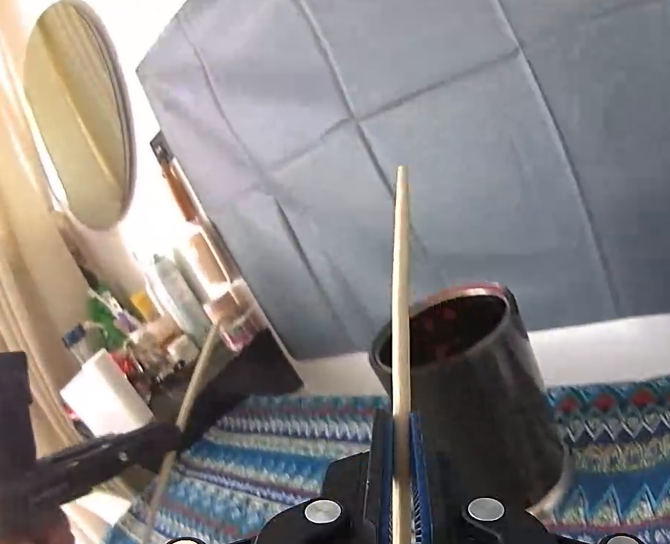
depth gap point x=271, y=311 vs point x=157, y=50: 15.7 cm.
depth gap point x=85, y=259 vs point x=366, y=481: 114.5 cm.
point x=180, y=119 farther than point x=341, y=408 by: 12.2 cm.
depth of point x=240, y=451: 60.8 cm.
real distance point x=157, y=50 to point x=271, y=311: 50.6 cm.
